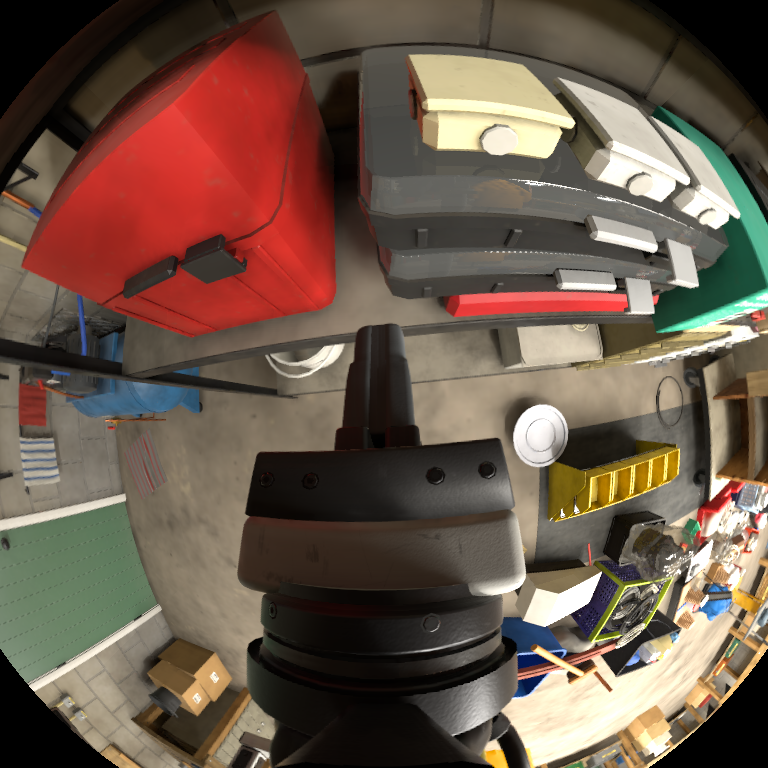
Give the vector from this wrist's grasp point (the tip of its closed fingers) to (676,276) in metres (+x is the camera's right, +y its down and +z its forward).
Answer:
(0.214, -0.057, -0.016)

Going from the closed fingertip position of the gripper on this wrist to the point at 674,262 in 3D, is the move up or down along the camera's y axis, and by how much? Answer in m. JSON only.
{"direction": "up", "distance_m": 0.068}

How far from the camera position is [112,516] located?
108.5cm

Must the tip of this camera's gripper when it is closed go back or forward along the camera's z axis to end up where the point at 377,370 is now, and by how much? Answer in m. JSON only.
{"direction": "back", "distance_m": 0.025}

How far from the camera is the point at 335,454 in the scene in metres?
0.072

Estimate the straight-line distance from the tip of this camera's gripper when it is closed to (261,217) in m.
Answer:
0.119

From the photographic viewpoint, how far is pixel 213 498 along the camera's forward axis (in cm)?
117.0

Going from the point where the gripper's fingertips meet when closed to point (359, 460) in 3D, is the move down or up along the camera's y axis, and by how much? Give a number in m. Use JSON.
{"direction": "down", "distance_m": 0.041}

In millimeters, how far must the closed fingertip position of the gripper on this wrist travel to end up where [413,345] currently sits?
877

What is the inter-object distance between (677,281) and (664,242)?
0.032 meters

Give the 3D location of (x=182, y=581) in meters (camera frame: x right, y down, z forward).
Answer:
(-1.292, 1.266, 1.152)

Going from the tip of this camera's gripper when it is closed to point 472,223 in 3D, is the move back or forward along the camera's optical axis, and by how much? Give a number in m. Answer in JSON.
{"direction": "forward", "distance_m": 0.020}

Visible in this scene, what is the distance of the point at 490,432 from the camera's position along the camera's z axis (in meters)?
1.076

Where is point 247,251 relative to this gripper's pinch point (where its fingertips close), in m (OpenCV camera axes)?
(-0.100, -0.077, 0.047)

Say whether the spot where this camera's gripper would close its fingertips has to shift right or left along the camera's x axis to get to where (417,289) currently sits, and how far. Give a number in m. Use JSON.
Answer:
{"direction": "right", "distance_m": 0.030}

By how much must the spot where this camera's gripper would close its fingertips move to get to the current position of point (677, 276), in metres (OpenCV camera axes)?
(0.216, -0.057, -0.016)

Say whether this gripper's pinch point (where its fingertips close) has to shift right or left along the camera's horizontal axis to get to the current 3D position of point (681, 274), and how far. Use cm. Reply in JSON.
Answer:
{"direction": "right", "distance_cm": 22.3}

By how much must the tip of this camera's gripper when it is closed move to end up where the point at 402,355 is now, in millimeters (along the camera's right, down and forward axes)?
(9, 10, -20)
